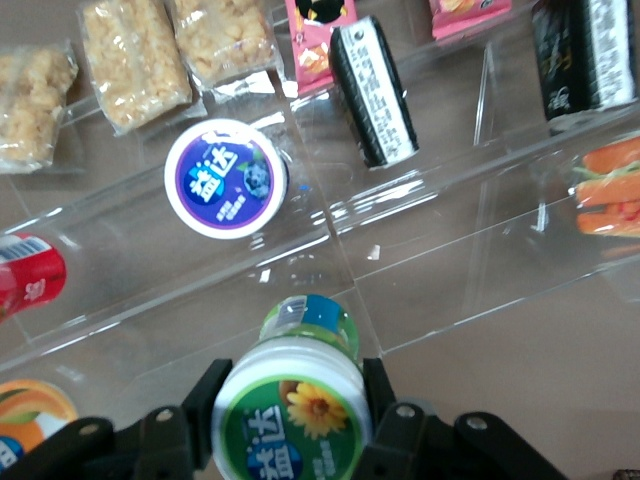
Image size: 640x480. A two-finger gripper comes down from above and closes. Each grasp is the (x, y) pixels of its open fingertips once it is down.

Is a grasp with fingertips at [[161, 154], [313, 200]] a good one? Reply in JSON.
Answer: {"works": true}

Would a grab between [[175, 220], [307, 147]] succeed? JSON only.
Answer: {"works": true}

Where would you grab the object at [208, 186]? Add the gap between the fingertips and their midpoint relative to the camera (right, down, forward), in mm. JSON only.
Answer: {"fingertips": [[236, 251], [237, 106]], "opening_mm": 76, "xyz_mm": [-47, -32, 205]}

